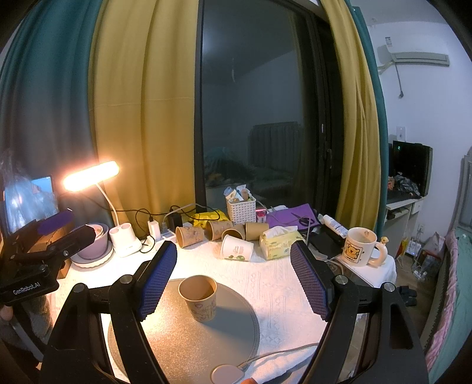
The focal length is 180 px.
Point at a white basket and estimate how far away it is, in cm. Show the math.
Position in the image: (241, 212)
Edges: (228, 212), (255, 211)
Apparent size = √((255 − 228)² + (212 − 211)²) = 27 px
Real size ≈ 10.2 cm
Depth = focal length × real size ÷ apparent size = 180 × 10.2 ÷ 27 = 68.0 cm
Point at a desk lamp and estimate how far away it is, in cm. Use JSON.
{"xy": [125, 242], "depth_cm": 54.0}
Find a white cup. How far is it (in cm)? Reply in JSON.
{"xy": [357, 244], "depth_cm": 39.1}
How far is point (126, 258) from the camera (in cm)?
49.4
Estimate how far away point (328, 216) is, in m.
0.578
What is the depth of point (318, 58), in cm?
86.0
